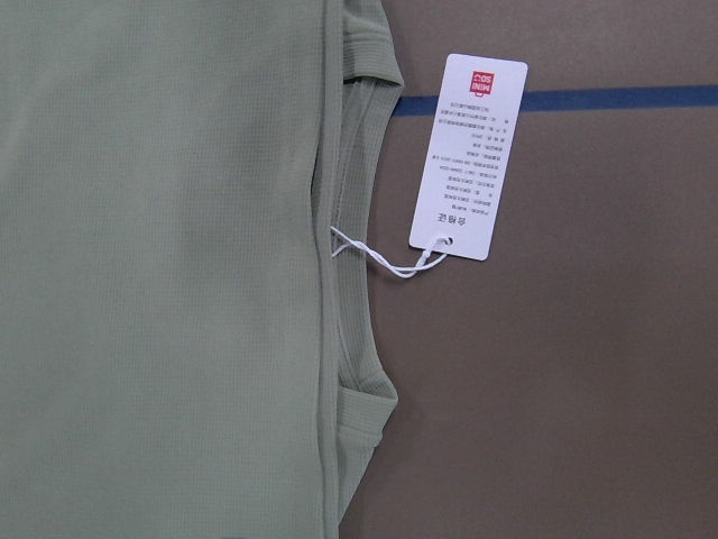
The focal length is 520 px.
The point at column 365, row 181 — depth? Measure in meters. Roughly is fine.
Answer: 0.27 meters
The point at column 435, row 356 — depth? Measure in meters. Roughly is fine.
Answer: 0.26 meters
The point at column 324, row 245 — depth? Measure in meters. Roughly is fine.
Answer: 0.27 meters
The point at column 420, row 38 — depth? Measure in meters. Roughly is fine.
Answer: 0.27 meters
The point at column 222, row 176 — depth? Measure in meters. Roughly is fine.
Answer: 0.28 meters
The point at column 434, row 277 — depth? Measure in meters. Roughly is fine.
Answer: 0.26 meters
